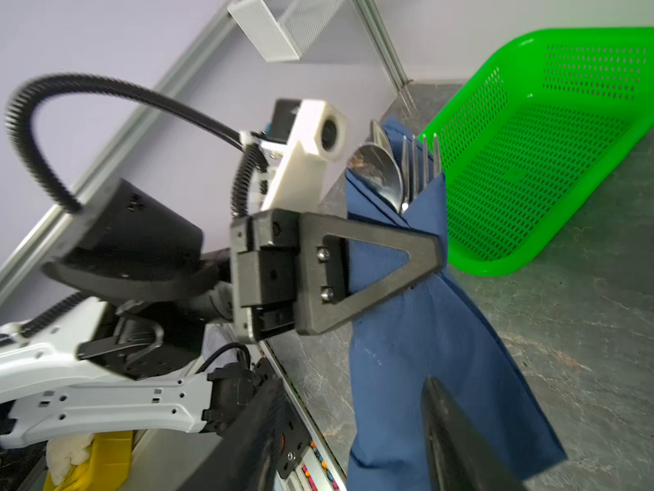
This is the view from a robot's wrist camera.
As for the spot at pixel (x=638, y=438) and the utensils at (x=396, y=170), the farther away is the spot at pixel (x=638, y=438).
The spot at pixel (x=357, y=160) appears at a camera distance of 15.4 cm.
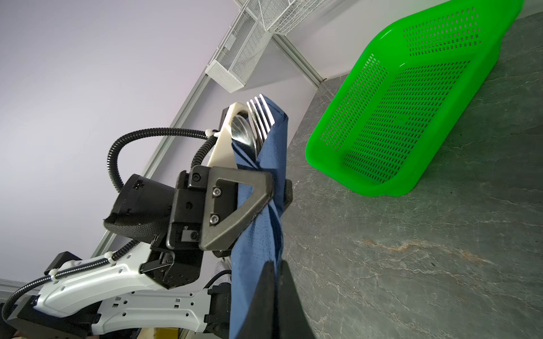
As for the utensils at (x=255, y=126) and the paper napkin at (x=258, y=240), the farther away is the utensils.
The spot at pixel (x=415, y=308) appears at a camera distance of 27.5 cm.
